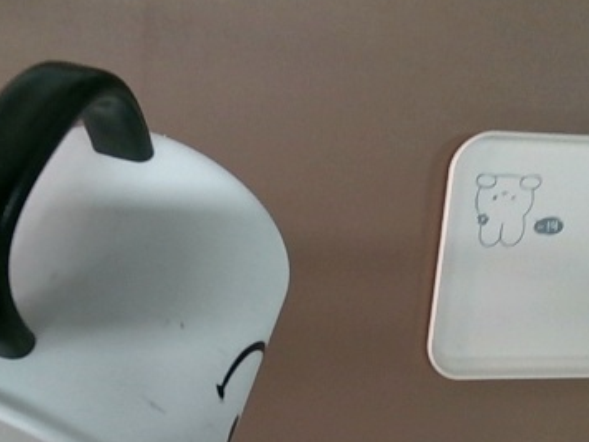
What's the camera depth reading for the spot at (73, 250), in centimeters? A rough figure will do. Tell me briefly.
Around 14 centimetres.
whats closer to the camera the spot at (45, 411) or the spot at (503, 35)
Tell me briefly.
Looks like the spot at (45, 411).
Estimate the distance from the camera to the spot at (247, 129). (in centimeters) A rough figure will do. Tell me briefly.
It's about 52 centimetres away.
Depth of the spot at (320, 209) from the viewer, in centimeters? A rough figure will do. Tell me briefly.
I'd estimate 54 centimetres.
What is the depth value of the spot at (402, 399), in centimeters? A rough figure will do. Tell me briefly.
I'd estimate 59 centimetres.
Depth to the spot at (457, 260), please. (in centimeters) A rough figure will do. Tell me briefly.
I'd say 57 centimetres.
